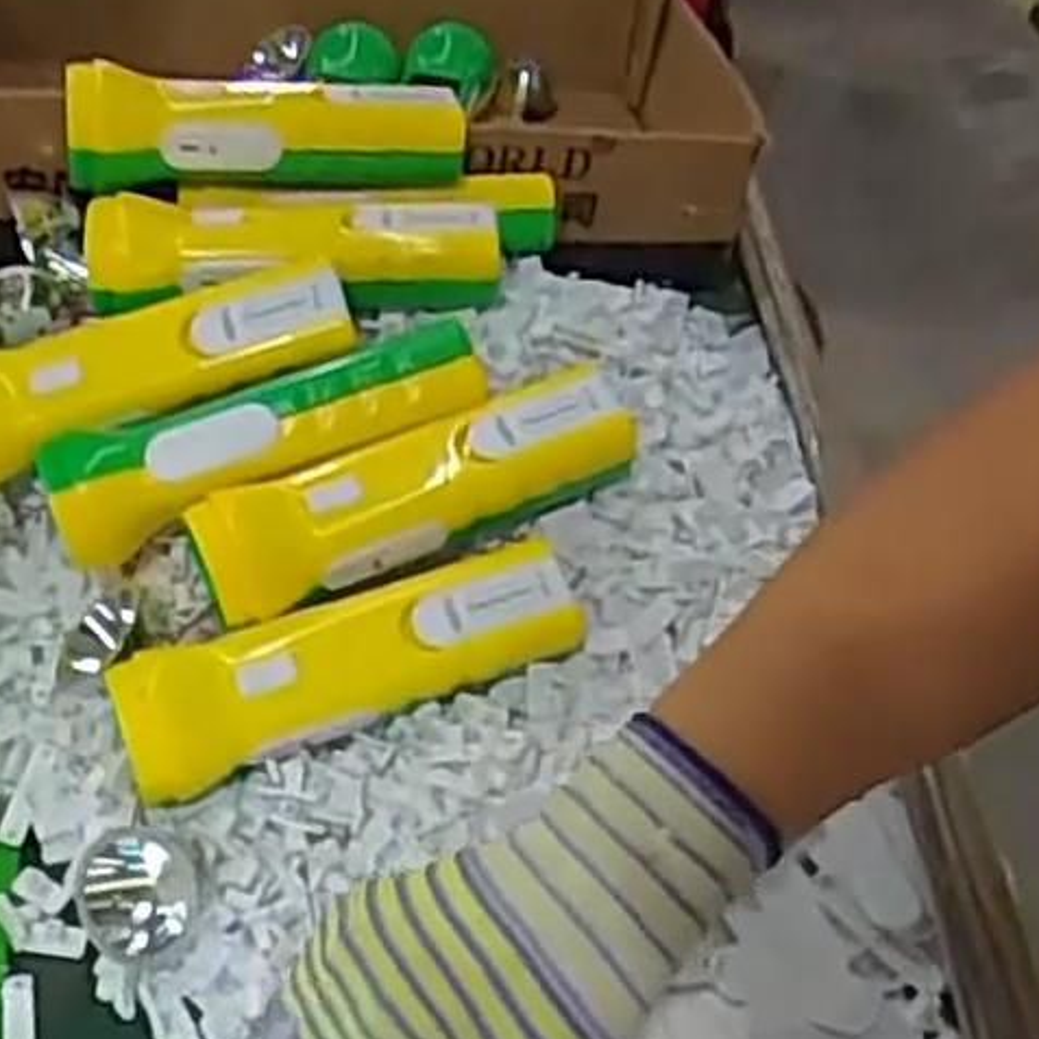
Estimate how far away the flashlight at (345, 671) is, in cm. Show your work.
Edge pixels: (119, 741), (583, 605)
True span ~ 16.7 cm
Apparent span = sqrt((583 - 119)**2 + (741 - 605)**2) = 484 px
Focal length ~ 1500 px
Distance = focal length * true span / apparent span = 1500 * 16.7 / 484 = 51.8 cm
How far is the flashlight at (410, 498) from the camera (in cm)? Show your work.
Edge pixels: (202, 572), (636, 415)
True span ~ 16.6 cm
Apparent span = sqrt((636 - 202)**2 + (572 - 415)**2) = 462 px
Distance = focal length * true span / apparent span = 1500 * 16.6 / 462 = 53.9 cm
